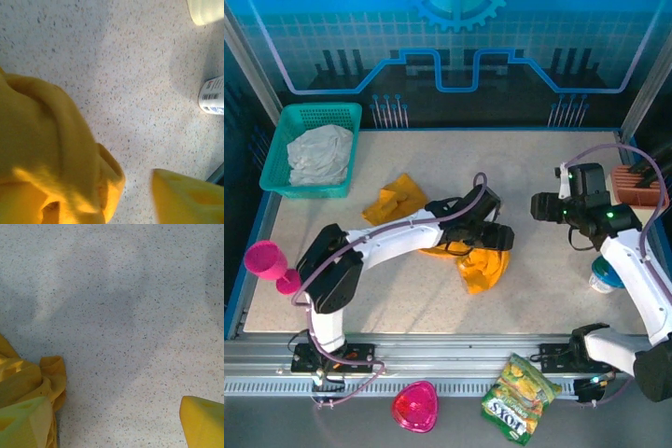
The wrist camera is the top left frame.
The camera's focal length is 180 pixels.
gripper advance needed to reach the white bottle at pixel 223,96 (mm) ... 181
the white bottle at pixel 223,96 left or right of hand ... right
